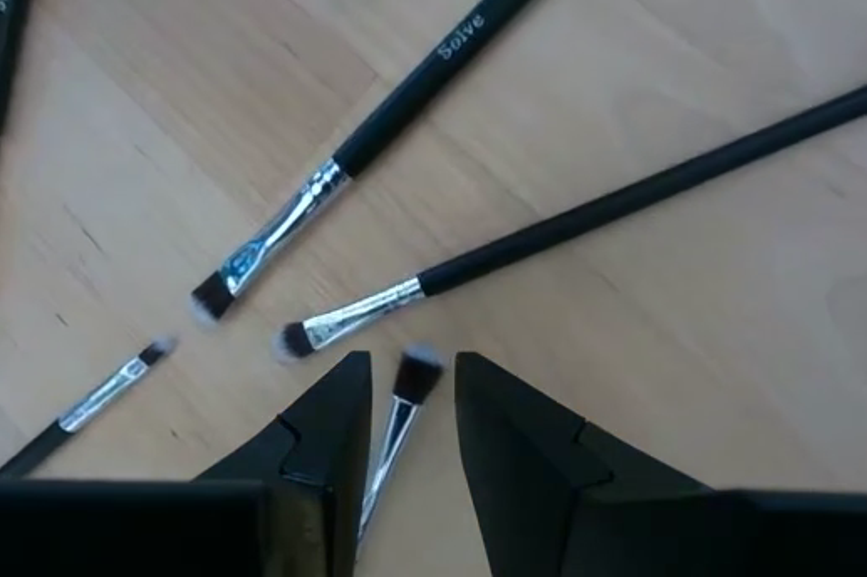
- Where is the thin paintbrush at <319, 331> left-right relative to the gripper fingers, and how far (centimeters)? No need to be exact. Spell it out.
- left two centimetres
